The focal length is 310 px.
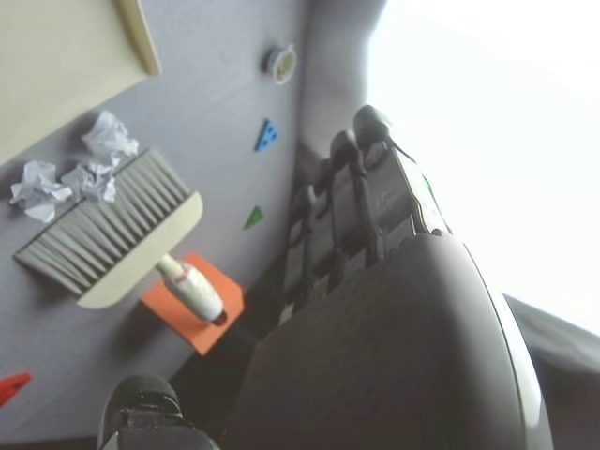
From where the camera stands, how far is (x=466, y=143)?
45.8 centimetres

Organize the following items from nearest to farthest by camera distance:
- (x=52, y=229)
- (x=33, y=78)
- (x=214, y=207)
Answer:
(x=33, y=78) < (x=52, y=229) < (x=214, y=207)

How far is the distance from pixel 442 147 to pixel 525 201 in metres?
0.157

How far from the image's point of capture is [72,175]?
24.1 centimetres

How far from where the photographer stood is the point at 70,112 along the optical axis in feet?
0.731

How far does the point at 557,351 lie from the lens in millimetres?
663

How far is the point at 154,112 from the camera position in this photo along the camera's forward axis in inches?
11.37

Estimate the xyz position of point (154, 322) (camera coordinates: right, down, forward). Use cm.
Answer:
(-27.0, 13.3, 49.9)

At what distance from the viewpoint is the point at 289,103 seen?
499 millimetres

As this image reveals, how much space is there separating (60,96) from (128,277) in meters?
0.179

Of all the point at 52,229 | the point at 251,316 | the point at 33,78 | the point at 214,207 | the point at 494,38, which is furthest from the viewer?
the point at 251,316

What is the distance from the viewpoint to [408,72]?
413 mm

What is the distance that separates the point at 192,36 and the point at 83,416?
57.0cm

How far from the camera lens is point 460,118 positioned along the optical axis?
433mm

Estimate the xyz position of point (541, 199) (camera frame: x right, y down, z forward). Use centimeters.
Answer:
(33.8, -6.2, 47.2)

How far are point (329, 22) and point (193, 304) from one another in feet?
1.333

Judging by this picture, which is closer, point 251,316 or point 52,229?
point 52,229

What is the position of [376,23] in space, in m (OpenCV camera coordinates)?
(0.068, -0.267, 0.379)

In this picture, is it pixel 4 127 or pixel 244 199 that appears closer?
pixel 4 127

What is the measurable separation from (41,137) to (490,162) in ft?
1.704

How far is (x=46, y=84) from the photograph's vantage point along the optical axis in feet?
0.656

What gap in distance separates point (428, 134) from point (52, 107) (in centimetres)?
44.7

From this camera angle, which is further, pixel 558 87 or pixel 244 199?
pixel 244 199
